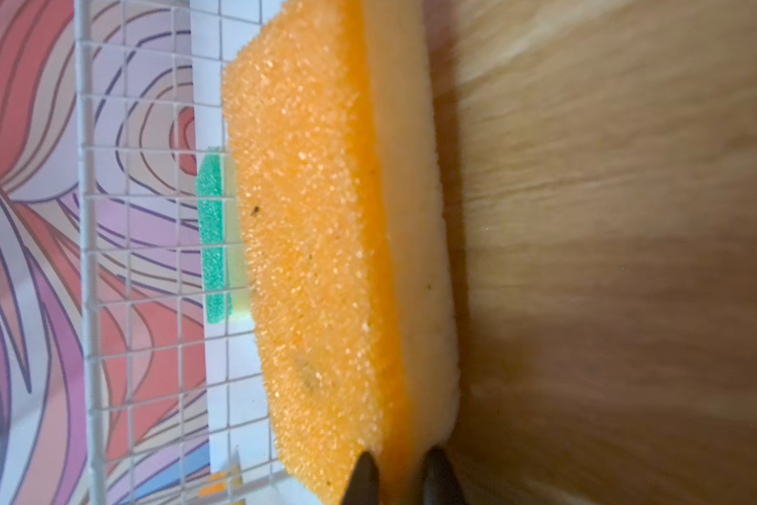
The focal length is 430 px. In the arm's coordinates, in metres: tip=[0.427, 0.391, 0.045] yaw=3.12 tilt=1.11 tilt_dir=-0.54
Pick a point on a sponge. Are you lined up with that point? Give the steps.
Sponge: pixel (326, 88)
Spot straight below the gripper: (447, 454)
Gap right in the picture ~ 0.003 m
Gap up in the picture ~ 0.075 m
Picture right, in the arm's axes = (cos(yaw), sin(yaw)) = (cos(3.12), sin(3.12)) = (-1.000, 0.022)
Picture up, in the arm's axes = (-sin(yaw), cos(yaw)) = (-0.022, -1.000)
Move = gap right * picture right + gap up * picture up = 0.003 * (-1.000, 0.022) + 0.075 * (-0.022, -1.000) = (-0.005, -0.075) m
Goal = tip + move = (0.427, 0.391) + (-0.005, -0.075) = (0.422, 0.316) m
Distance to move = sqrt((-0.005)**2 + (-0.075)**2) = 0.075 m
Lined up (within 0.02 m)? 0.075 >= 0.02, so no
